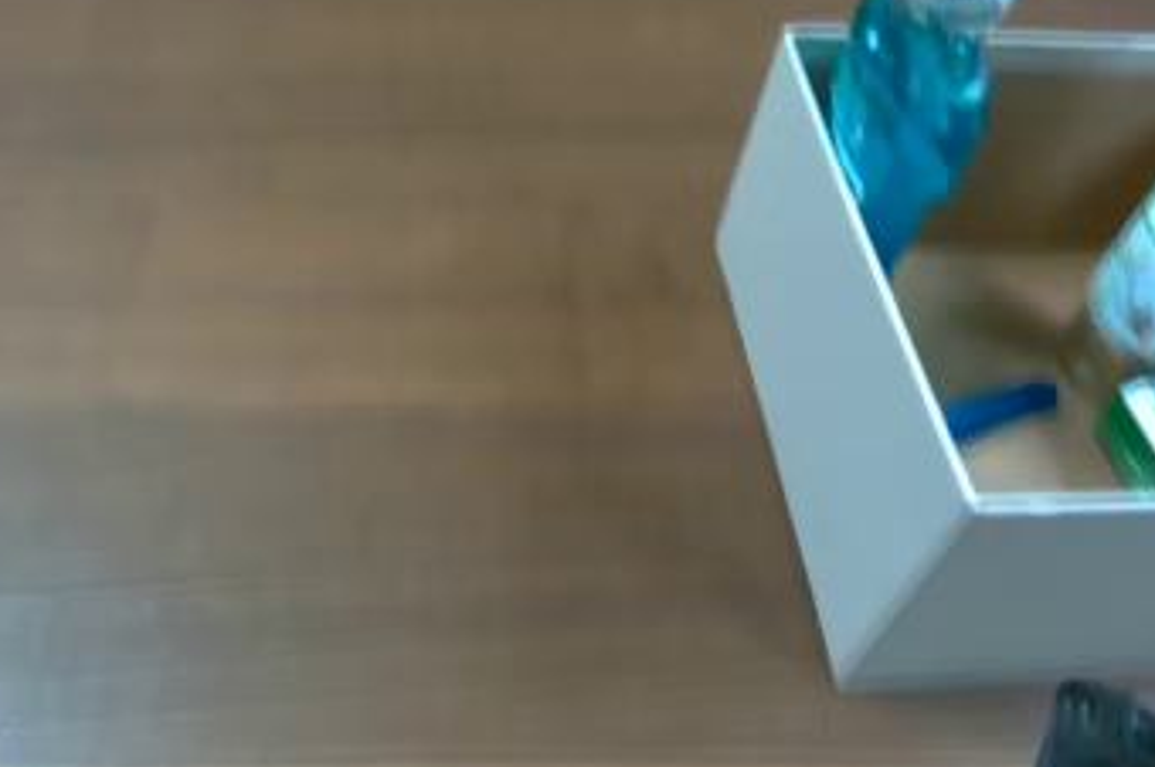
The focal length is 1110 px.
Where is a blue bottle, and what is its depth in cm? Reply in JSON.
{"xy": [908, 86], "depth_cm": 30.0}
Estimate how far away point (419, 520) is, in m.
0.347
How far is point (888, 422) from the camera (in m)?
0.282
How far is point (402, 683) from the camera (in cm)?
31.4
